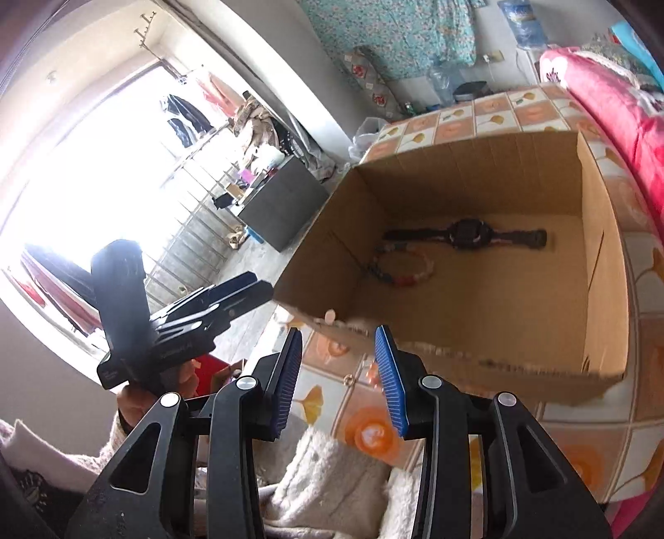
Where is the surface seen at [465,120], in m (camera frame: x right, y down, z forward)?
(0.263, -0.317, 0.416)

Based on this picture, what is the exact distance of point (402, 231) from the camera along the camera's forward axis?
326 millimetres

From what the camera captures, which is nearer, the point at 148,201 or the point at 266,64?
the point at 266,64

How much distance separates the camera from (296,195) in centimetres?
156.4

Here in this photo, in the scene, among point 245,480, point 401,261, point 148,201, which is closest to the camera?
point 245,480

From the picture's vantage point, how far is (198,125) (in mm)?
1619

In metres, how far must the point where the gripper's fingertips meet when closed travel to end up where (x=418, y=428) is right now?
0.07

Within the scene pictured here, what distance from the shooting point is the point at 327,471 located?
7.76 inches

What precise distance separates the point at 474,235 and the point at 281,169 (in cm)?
143.4

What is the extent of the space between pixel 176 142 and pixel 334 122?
153.0 centimetres

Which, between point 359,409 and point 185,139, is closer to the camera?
point 359,409

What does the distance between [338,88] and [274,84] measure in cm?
47.6

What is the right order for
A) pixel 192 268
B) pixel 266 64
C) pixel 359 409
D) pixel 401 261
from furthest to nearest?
pixel 192 268, pixel 266 64, pixel 401 261, pixel 359 409

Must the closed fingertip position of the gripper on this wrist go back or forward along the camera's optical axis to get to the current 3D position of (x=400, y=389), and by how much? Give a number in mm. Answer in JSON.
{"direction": "back", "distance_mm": 53}

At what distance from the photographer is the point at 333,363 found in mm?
277

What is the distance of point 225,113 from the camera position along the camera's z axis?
6.293 ft

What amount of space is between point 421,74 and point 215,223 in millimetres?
2286

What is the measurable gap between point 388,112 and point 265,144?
945 millimetres

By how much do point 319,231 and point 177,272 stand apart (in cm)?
231.9

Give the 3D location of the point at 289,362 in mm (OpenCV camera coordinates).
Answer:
(-20, 35, 93)

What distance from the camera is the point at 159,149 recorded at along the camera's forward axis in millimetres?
1718

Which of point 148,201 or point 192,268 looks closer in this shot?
point 148,201

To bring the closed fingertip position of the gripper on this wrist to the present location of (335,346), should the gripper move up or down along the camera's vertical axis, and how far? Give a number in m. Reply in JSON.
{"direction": "down", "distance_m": 0.050}

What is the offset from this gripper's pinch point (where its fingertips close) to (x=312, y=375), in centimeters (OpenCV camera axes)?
(-3.3, 8.5, 15.3)

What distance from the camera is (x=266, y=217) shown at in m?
1.51

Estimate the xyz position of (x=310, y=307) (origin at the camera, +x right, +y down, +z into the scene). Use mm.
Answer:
(-30, 36, 260)

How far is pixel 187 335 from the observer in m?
0.12
